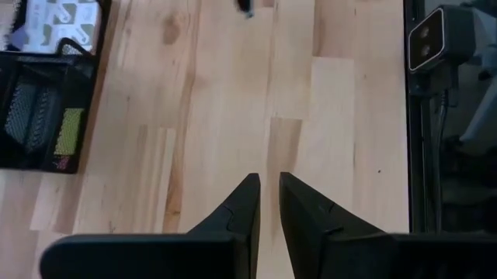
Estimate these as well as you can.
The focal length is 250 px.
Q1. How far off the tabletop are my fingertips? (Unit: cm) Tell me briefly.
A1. I'd estimate 13.4 cm.

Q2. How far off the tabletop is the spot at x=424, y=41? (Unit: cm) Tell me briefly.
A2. Its height is 3.2 cm.

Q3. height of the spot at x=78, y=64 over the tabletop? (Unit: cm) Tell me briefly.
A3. Its height is 2.7 cm.

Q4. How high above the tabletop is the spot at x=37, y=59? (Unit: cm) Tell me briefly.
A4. It's 4.2 cm up.

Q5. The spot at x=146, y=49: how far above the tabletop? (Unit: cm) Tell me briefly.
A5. It's 0.0 cm up.

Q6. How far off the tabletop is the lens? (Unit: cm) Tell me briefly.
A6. It's 24.5 cm up.

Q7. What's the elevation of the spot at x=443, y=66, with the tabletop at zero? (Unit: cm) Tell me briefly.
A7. It's 3.9 cm up.

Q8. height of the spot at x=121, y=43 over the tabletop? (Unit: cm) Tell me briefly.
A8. It's 0.0 cm up.

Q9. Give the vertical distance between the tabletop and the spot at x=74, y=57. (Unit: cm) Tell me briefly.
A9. It's 3.3 cm up.

